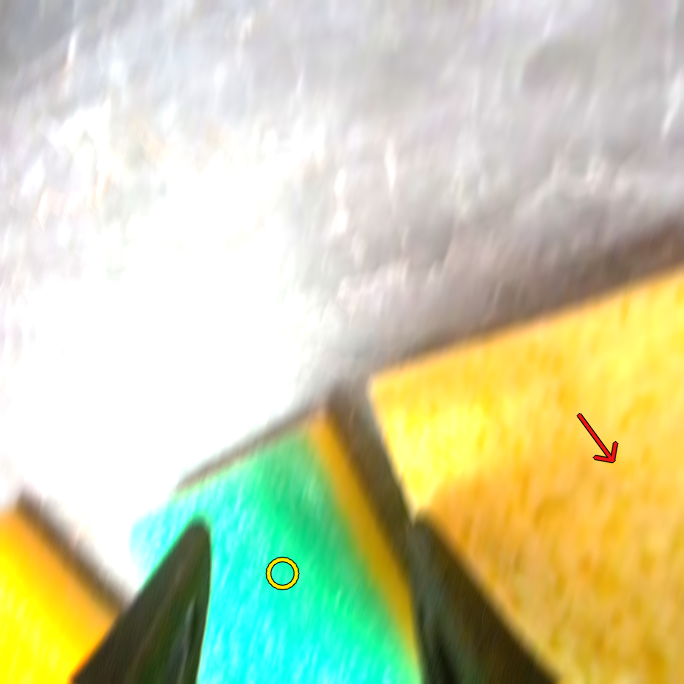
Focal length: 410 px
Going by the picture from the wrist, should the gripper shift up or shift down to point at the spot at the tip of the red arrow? Up.
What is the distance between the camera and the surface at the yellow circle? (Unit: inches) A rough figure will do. ~4in.
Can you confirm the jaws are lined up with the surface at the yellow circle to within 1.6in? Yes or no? Yes.
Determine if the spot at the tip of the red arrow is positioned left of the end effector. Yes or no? No.
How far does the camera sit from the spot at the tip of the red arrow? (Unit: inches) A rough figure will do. ~3in.
